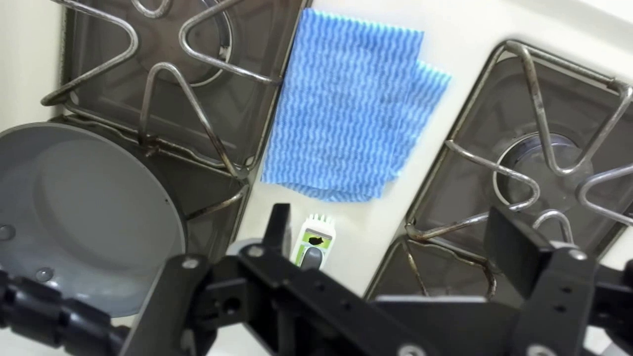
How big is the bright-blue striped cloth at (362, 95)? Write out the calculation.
Physical span ≈ 17.5 cm
Endpoints: (334, 201), (381, 24)
Span in the image = √((381 − 334)² + (201 − 24)²) = 183 px
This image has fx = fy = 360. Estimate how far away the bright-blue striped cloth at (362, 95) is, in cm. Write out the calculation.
Distance from the camera = focal length × physical span / span in the image = 360 × 17.5 / 183 = 34.4 cm
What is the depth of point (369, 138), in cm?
35.8
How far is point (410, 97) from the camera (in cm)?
34.8
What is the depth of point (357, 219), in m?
0.40
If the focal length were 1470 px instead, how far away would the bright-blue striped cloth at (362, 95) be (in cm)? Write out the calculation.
Distance from the camera = focal length × physical span / span in the image = 1470 × 17.5 / 183 = 140.6 cm
